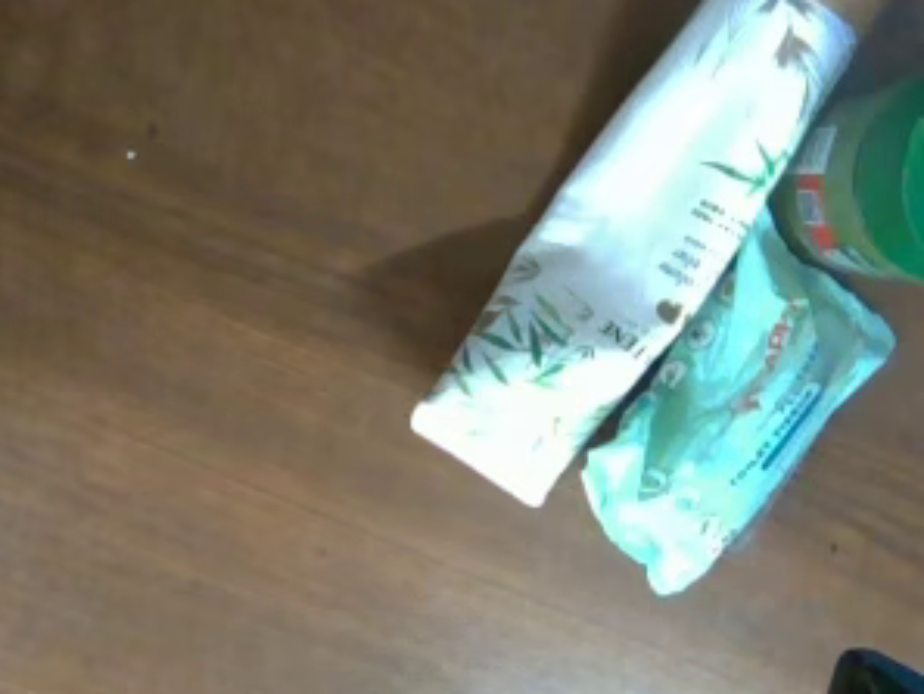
> Give me the depth of the packet at x=785, y=343. [cm] No need to be exact. Just the number.
32
> Width across the packet at x=785, y=343, please. [cm] No need to be exact. Just the number.
6
> What's your best estimate of how long the packet at x=785, y=343 is? [cm] No need to be exact. Just the number.
12
